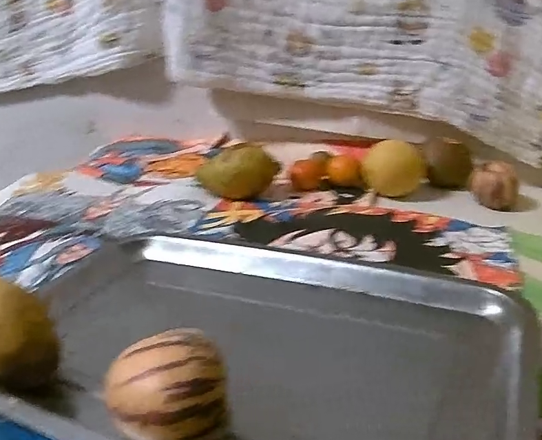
Prompt: Depth of point (x=158, y=211) from the viewer? No need to be exact. Tell me briefly.
Response: The depth at point (x=158, y=211) is 470 mm.

Prompt: Point (x=214, y=100) is less than 390 mm from camera, true? (yes/no)
Response: no

Prompt: Compute the depth of point (x=113, y=118) in camera coordinates. No need to be exact. Tell me briefly.
Response: Point (x=113, y=118) sits 703 mm from the camera.

Prompt: Camera-to-point (x=428, y=147) range? No need to be exact. Tell me briefly.
Response: Measured from the camera, point (x=428, y=147) is 528 mm away.

